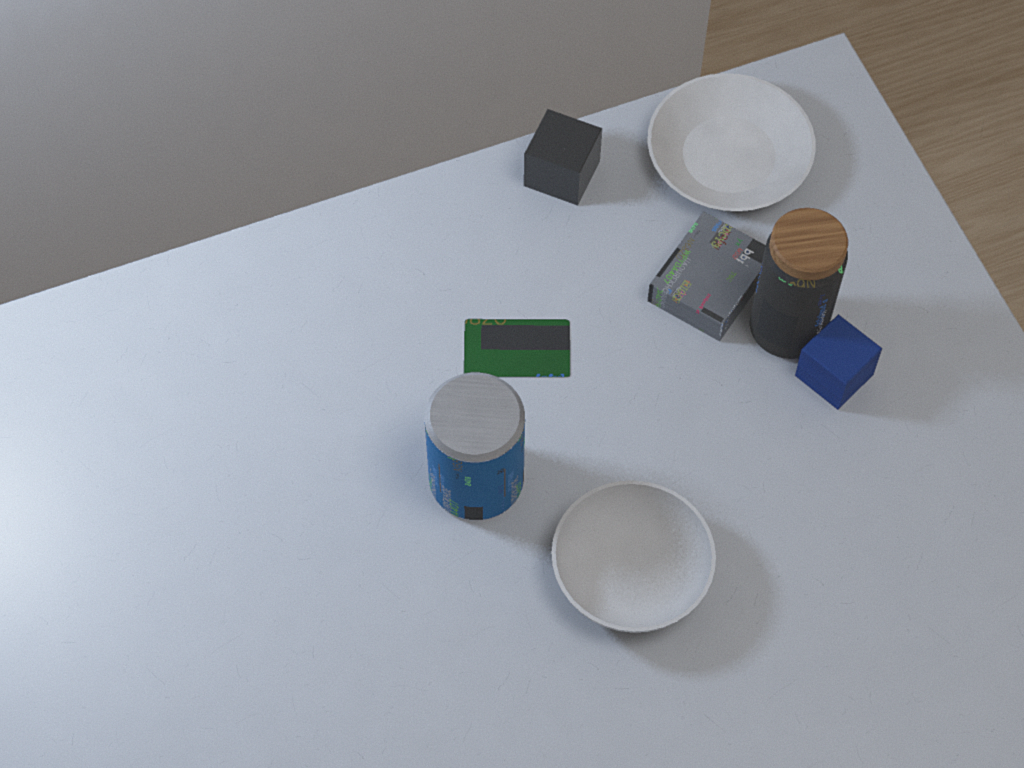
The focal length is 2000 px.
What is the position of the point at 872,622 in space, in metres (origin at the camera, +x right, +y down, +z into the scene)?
(0.271, 0.179, 1.503)

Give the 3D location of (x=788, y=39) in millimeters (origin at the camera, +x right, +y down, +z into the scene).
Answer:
(384, -478, 2771)

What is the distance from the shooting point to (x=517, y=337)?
1.619m

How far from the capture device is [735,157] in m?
1.701

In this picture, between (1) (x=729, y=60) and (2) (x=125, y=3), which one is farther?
(1) (x=729, y=60)

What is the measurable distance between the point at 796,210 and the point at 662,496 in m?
0.240

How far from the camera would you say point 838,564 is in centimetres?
152.5

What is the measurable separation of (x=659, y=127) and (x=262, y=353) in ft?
1.276

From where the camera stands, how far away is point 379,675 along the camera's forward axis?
1.481 metres

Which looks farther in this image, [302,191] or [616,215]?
[302,191]

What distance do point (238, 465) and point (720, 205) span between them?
1.479 feet

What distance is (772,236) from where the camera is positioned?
1508 mm

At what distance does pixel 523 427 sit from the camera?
1461 mm

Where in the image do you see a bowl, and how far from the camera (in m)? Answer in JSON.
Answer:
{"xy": [633, 556], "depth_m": 1.523}

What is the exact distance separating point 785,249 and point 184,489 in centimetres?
49.8

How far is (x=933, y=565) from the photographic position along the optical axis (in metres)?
1.525

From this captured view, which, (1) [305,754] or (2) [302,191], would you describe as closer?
(1) [305,754]

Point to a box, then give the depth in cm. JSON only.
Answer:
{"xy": [709, 276], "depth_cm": 161.5}

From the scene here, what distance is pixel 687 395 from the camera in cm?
159.5
